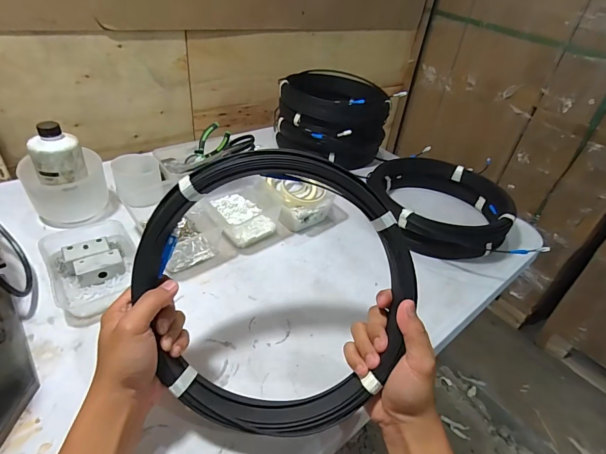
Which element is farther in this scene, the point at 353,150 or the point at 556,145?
the point at 556,145

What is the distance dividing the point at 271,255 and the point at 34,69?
630 millimetres

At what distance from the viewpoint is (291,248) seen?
0.632 metres

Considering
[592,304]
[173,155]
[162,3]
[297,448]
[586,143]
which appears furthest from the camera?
[592,304]

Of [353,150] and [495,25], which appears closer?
[353,150]

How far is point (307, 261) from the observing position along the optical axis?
61.2 cm

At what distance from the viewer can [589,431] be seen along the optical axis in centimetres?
115.3

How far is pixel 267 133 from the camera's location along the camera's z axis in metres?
0.984

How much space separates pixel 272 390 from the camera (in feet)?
1.388

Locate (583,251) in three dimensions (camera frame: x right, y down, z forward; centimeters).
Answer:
(94.2, 8.2, 117.3)

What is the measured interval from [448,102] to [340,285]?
1.125m

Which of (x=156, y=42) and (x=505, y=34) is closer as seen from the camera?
(x=156, y=42)

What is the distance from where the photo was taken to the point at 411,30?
1368 millimetres

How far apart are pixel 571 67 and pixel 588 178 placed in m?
0.346

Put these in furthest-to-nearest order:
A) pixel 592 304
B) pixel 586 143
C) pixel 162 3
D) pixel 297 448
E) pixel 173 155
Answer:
pixel 592 304 → pixel 586 143 → pixel 162 3 → pixel 173 155 → pixel 297 448

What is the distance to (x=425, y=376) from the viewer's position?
31.3 cm

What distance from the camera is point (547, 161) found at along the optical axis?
117.5cm

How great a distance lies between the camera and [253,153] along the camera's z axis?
34.2cm

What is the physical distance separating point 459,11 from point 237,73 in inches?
33.16

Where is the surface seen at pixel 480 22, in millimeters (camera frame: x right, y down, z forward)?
(601, -696, 1185)

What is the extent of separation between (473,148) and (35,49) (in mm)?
1367

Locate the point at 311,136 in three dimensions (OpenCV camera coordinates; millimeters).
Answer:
(21, -212, 818)

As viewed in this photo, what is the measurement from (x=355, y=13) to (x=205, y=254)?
3.719ft
